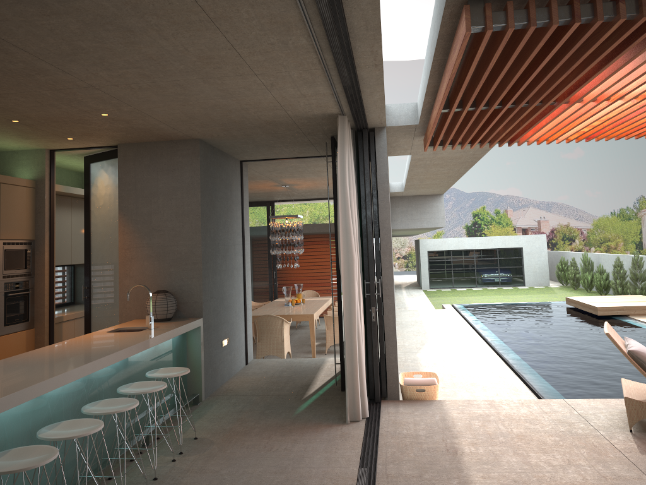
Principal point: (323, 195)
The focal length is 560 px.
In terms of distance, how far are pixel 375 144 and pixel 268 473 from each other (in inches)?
147

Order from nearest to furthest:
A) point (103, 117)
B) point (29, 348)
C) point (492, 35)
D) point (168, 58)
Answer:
1. point (492, 35)
2. point (168, 58)
3. point (103, 117)
4. point (29, 348)

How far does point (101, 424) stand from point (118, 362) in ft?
4.28

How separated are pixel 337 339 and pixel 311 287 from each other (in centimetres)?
898

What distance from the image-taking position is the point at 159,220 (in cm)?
646

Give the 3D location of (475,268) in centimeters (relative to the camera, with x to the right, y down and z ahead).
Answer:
(842, 402, 3068)

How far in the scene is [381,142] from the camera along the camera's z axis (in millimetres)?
6214

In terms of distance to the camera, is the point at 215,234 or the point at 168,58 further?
the point at 215,234

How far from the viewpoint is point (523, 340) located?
35.6 ft

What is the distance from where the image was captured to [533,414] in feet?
17.4

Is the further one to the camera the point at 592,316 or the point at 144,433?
the point at 592,316

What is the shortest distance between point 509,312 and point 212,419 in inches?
440

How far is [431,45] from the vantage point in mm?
4007

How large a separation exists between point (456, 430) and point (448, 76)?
312 centimetres

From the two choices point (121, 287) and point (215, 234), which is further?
point (215, 234)

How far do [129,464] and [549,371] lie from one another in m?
6.25

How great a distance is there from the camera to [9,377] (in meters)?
3.55

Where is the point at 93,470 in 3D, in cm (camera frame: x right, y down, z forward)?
(-165, 198, 402)

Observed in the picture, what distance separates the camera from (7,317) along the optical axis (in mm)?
6106

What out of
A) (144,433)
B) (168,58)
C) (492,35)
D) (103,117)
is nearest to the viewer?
(492,35)

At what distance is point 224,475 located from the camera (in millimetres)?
4107

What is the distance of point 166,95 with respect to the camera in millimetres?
4641

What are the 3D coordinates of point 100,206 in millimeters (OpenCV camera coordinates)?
(-2807, 133, 7038)
